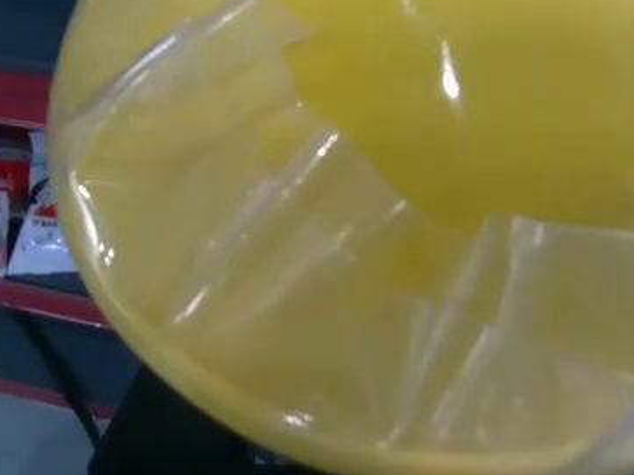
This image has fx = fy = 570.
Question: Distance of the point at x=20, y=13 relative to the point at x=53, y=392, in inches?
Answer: around 35.0 inches

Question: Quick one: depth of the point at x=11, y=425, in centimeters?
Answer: around 115.0 centimeters

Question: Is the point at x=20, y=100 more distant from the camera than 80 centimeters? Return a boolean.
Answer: false

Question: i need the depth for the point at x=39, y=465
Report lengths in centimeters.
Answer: around 111.5 centimeters

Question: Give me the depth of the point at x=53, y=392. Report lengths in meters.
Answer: around 1.127 meters

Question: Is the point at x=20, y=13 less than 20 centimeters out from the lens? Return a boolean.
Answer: false

